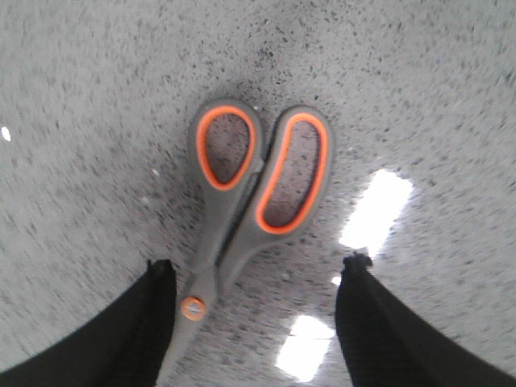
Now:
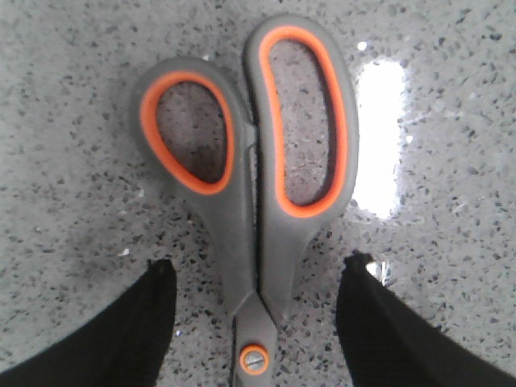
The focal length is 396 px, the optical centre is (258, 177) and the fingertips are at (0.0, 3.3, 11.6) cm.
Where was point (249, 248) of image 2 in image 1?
[224, 235]
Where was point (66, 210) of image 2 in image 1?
[122, 154]
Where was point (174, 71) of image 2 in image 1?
[233, 106]
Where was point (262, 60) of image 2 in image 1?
[287, 126]
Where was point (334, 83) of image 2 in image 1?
[323, 162]
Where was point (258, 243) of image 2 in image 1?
[230, 235]
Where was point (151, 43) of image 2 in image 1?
[228, 83]
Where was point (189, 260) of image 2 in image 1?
[181, 225]
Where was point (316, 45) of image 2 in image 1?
[323, 134]
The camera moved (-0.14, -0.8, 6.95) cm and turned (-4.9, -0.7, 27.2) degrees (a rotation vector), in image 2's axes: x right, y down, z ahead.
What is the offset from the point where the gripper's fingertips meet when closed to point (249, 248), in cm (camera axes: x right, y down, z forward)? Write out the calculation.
Match in image 1: (224, 235)
Lens distortion: small
With the camera's turn undone = (224, 235) rotated by (4.9, 0.7, -27.2) degrees = (251, 210)
Parallax in y = 210 - 248 = -38 px
Pixels from centre = 210 - 177 = 33 px
Depth = (focal length * move down - pixels from centre * move ahead) / parallax = (396 * (-0.8) - 33 * 6.95) / (-38) = (-316.8 - 229.35) / (-38) = -546.15 / (-38) = 14.4 cm
Right of the camera = (x - centre x) * depth / focal length = (249 - 258) * 14.4 / 396 = -0.3 cm
Down from the camera = (y - centre y) * depth / focal length = (248 - 177) * 14.4 / 396 = 2.6 cm
Offset = (right, down, depth) - fingertips = (-0.3, 2.6, 14.4) - (0.0, 3.3, 11.6) = (-0.3, -0.7, 2.8) cm
Between the fingers? no
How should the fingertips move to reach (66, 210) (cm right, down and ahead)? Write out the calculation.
Match in image 1: (122, 154)
Lens distortion: small
With the camera's turn undone = (122, 154) rotated by (4.9, 0.7, -27.2) degrees = (124, 185)
Parallax in x = 124 - 66 = 58 px
Pixels from centre = 124 - 258 = -134 px
Depth = (focal length * move right - pixels from centre * move ahead) / parallax = (396 * (-0.14) - (-134) * 6.95) / 58 = (-55.44 - (-931.3)) / 58 = 875.86 / 58 = 15.1 cm
Right of the camera = (x - centre x) * depth / focal length = (66 - 258) * 15.1 / 396 = -7.3 cm
Down from the camera = (y - centre y) * depth / focal length = (210 - 177) * 15.1 / 396 = 1.3 cm
Offset = (right, down, depth) - fingertips = (-7.3, 1.3, 15.1) - (0.0, 3.3, 11.6) = (-7.3, -2.0, 3.5) cm
Between the fingers? no
